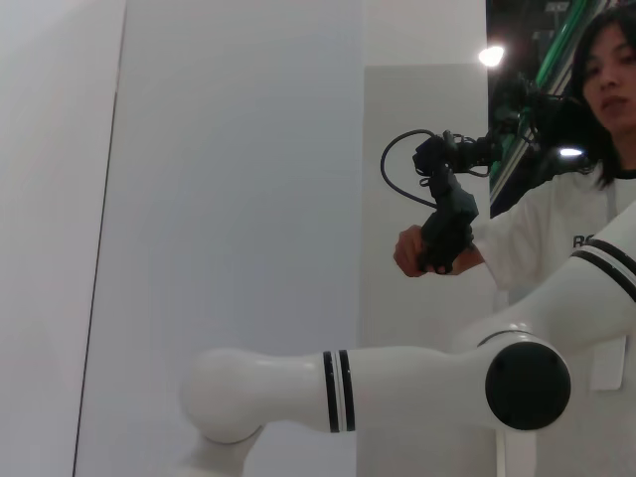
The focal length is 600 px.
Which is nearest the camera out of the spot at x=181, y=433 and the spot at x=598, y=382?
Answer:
the spot at x=181, y=433
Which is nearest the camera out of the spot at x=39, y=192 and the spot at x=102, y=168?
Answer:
the spot at x=39, y=192
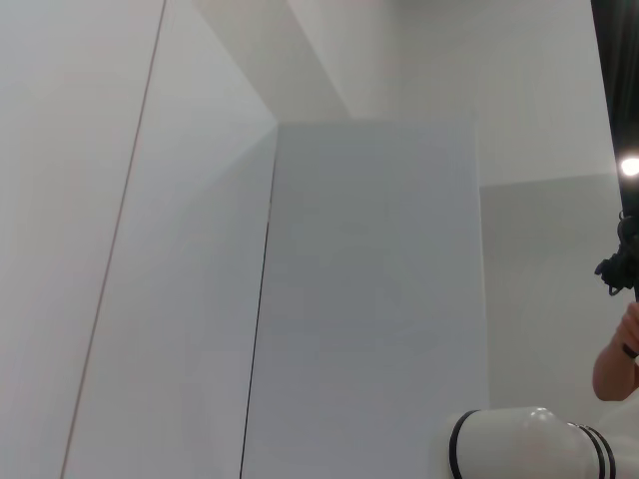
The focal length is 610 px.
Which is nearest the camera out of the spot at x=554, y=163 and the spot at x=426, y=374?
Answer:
the spot at x=426, y=374
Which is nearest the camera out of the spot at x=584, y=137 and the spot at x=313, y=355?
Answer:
the spot at x=313, y=355
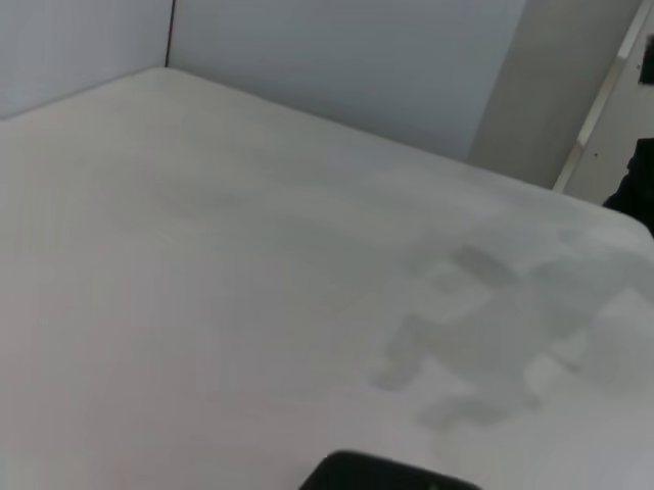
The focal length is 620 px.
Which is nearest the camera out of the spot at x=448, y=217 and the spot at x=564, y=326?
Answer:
the spot at x=564, y=326
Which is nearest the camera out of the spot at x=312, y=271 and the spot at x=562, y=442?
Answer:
the spot at x=562, y=442
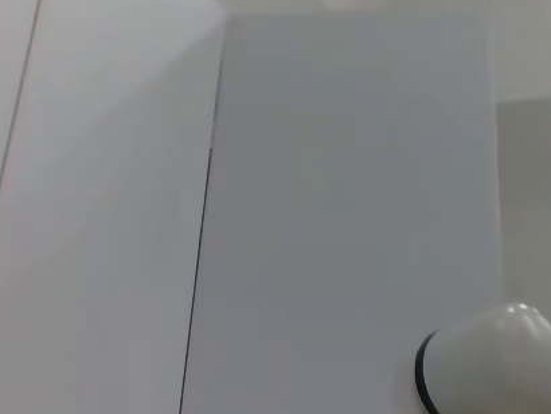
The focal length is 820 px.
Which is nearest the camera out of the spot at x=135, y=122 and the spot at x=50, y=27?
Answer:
the spot at x=50, y=27
